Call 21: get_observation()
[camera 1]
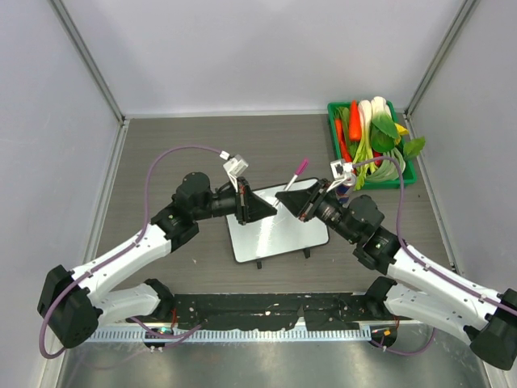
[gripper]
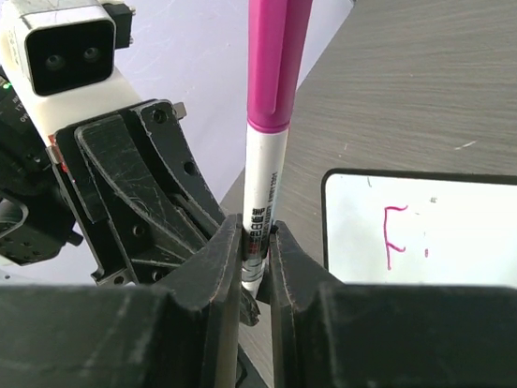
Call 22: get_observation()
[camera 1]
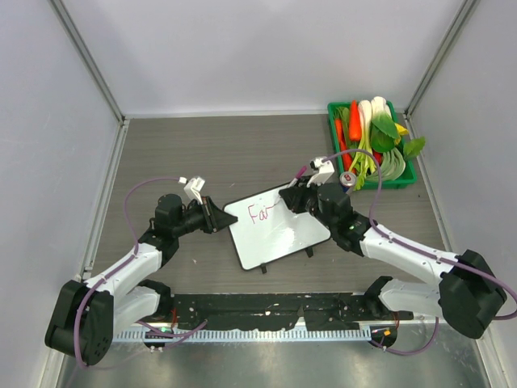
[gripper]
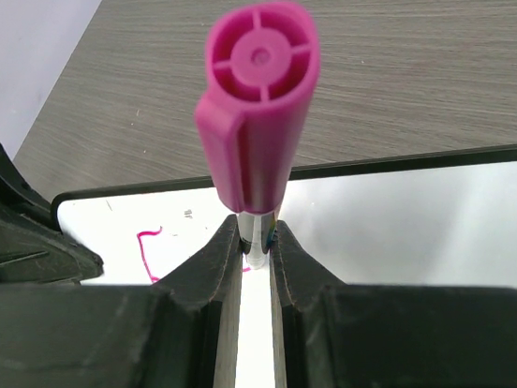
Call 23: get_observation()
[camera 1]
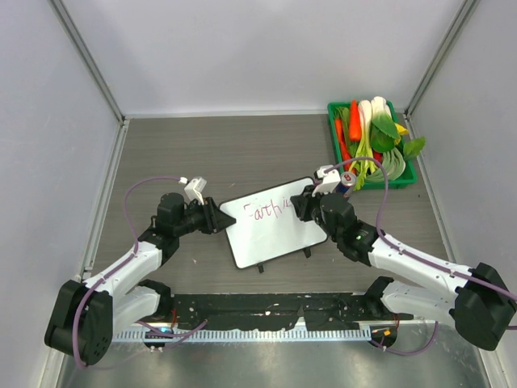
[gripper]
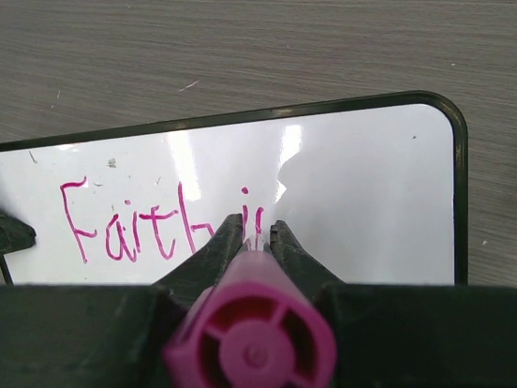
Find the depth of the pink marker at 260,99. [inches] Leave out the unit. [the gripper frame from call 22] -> 2.1
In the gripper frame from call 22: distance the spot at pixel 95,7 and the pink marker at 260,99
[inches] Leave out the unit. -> 30.3
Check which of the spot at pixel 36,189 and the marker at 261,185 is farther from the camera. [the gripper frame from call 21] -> spot at pixel 36,189
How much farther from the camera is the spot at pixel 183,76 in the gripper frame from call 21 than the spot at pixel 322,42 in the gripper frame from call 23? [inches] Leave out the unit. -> 14.4
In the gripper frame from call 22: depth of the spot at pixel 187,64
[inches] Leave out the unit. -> 18.4
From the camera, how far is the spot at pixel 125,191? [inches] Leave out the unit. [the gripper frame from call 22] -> 8.8
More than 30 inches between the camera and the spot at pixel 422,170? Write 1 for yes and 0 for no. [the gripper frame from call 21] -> 0
